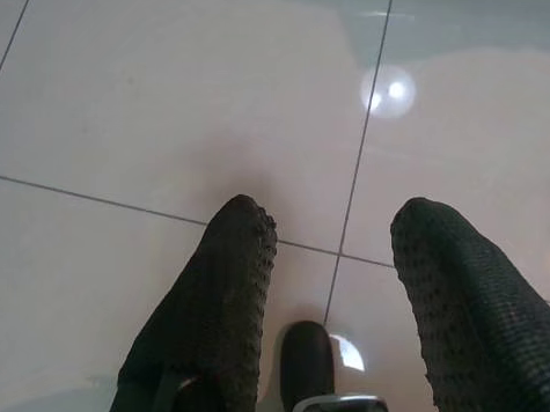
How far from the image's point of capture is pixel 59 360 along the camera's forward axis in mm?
653

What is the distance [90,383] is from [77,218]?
22.9 cm

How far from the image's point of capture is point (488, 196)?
689 millimetres

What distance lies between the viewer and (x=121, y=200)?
0.703 metres

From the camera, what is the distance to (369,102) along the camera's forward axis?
0.722m

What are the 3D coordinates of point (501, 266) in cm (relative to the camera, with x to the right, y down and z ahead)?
(3.4, 0.9, 6.9)

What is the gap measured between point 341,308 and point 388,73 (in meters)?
0.375

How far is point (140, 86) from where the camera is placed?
2.513 ft

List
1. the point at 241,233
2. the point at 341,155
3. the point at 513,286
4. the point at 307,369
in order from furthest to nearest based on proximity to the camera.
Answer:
the point at 341,155, the point at 307,369, the point at 241,233, the point at 513,286

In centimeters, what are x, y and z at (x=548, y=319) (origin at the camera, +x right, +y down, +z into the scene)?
(3.6, 1.5, 6.0)

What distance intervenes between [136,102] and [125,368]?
742 mm

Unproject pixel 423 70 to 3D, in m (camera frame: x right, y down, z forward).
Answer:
(0.240, -0.219, 0.739)

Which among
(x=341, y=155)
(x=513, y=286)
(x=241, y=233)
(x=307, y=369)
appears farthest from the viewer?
(x=341, y=155)

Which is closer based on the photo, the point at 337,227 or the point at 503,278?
the point at 503,278

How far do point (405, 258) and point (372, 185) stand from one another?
61.4 centimetres

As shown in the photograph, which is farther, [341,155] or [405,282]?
[341,155]

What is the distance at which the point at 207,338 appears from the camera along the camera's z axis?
0.209 feet

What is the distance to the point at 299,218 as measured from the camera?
2.263 feet

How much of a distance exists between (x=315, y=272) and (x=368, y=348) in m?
0.127

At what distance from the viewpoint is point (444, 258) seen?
74 millimetres

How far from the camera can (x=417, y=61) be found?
743 mm

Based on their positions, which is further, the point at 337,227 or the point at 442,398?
the point at 337,227
